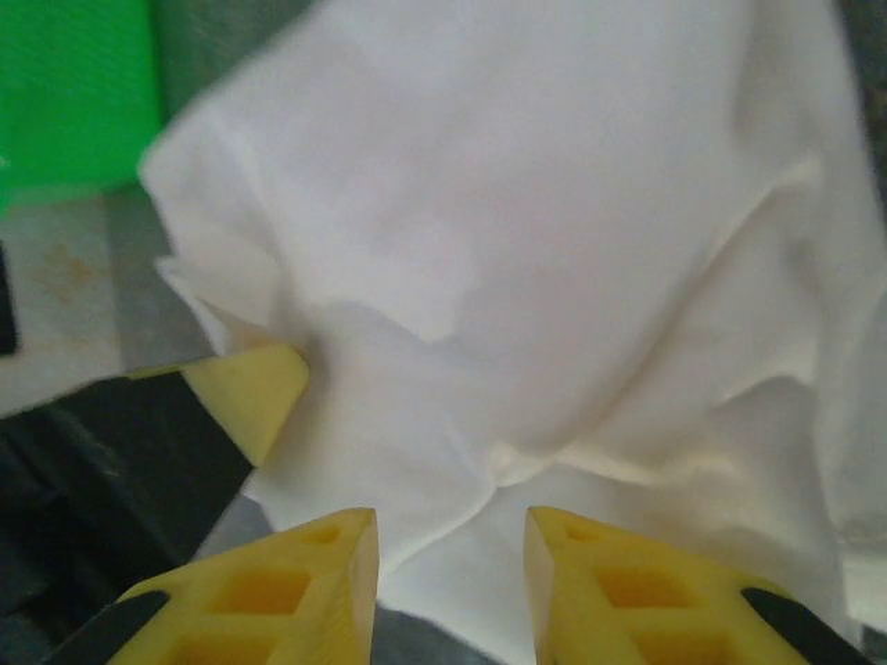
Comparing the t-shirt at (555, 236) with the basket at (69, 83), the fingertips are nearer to the t-shirt.
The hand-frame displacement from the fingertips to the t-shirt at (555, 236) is 26 mm right, 33 mm up and 66 mm forward.
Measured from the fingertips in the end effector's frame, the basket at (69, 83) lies 214 mm left, 64 mm up and 263 mm forward.
